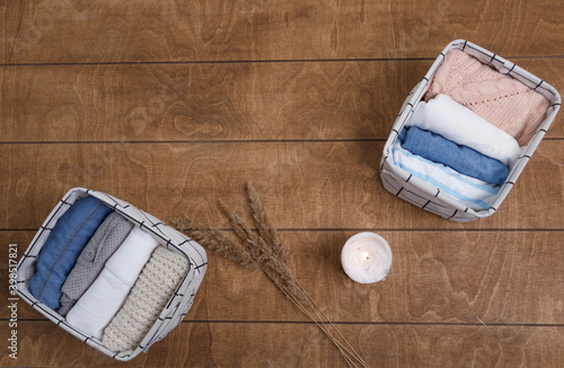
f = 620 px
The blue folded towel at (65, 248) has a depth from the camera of 0.935 metres.
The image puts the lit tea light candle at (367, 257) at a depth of 0.985 metres.
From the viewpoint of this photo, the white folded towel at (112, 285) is 0.924 metres away.
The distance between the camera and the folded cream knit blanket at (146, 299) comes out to 0.922 metres.
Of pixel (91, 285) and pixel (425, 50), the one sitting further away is pixel (425, 50).
